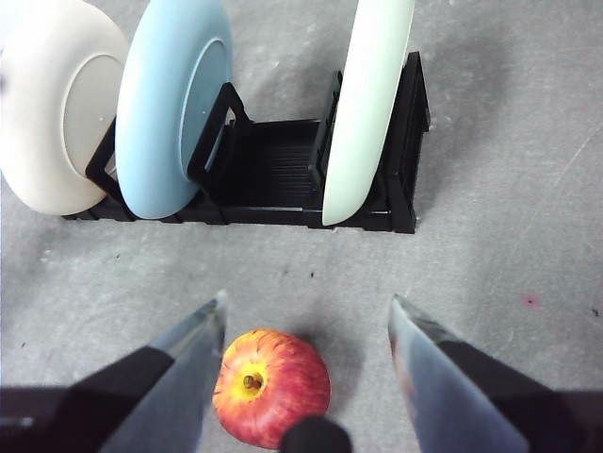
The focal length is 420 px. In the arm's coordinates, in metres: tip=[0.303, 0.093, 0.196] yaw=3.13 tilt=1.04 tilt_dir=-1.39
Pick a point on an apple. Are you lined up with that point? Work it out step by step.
Apple: pixel (273, 384)
Going straight down, the gripper lands at: (392, 428)
Offset right in the image ≈ -0.058 m
Offset up in the image ≈ 0.014 m
Image right, in the arm's axes = (cos(yaw), sin(yaw)) = (cos(3.13), sin(3.13)) = (-1.000, 0.012)
Image up, in the arm's axes = (-sin(yaw), cos(yaw)) = (-0.012, -1.000)
Move = offset right × image right + offset up × image up = -0.058 × (-1.000, 0.012) + 0.014 × (-0.012, -1.000) = (0.058, -0.015) m
New position = tip + move = (0.303, 0.093) + (0.058, -0.015) = (0.361, 0.078) m
Distance to move = √(0.058² + (-0.015)²) = 0.060 m
Lined up (within 0.02 m)? 0.060 ≥ 0.02, so no
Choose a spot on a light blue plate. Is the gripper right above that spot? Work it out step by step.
Light blue plate: pixel (179, 65)
Going straight down, the gripper lands at: (392, 428)
Offset right in the image ≈ -0.096 m
Offset up in the image ≈ 0.195 m
Image right, in the arm's axes = (cos(yaw), sin(yaw)) = (cos(3.13), sin(3.13)) = (-1.000, 0.012)
Image up, in the arm's axes = (-sin(yaw), cos(yaw)) = (-0.012, -1.000)
Move = offset right × image right + offset up × image up = -0.096 × (-1.000, 0.012) + 0.195 × (-0.012, -1.000) = (0.094, -0.196) m
New position = tip + move = (0.303, 0.093) + (0.094, -0.196) = (0.397, -0.103) m
Distance to move = √(0.094² + (-0.196)²) = 0.217 m
Lined up (within 0.02 m)? 0.217 ≥ 0.02, so no
